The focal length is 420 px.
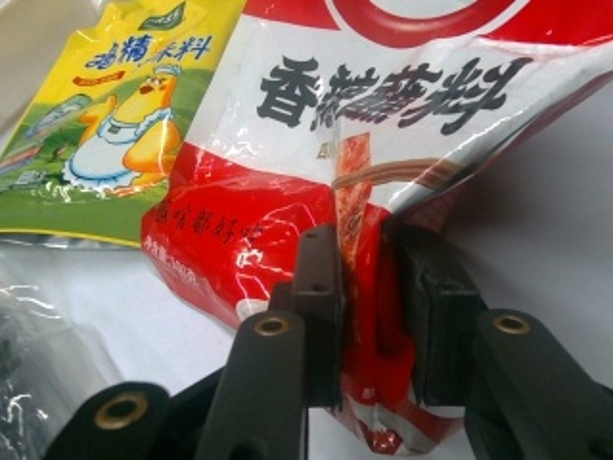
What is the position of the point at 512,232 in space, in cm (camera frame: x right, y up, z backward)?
(6.6, -0.1, -12.9)

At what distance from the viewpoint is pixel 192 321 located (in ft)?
0.52

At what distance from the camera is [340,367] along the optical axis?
74 mm

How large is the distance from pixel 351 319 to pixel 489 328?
1.03 inches

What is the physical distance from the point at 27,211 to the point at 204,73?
10.3 centimetres

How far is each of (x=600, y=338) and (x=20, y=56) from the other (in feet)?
1.15

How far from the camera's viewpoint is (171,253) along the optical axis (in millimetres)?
141

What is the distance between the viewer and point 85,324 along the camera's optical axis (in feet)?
0.59

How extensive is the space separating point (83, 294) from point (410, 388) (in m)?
0.16

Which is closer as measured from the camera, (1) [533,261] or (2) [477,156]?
(2) [477,156]

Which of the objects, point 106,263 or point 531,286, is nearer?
point 531,286

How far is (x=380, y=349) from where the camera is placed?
0.08 metres

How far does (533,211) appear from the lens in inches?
5.09

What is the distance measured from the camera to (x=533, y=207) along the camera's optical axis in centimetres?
13.0

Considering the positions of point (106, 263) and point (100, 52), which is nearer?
point (106, 263)

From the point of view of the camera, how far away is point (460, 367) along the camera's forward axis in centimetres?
7.2

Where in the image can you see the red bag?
(378,156)

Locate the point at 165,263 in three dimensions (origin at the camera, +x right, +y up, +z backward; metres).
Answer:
(-0.049, -0.012, -0.150)
